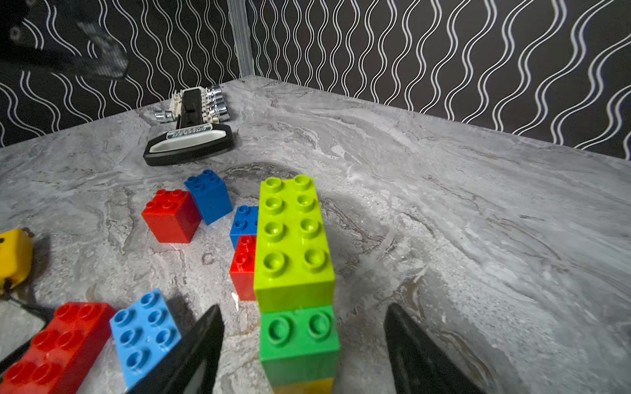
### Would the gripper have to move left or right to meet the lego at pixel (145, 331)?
Left

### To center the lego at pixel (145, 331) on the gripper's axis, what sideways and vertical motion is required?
Left by 105 mm, down by 53 mm

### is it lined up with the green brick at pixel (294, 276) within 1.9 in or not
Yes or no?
Yes

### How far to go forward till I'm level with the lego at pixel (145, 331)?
Roughly 28 mm

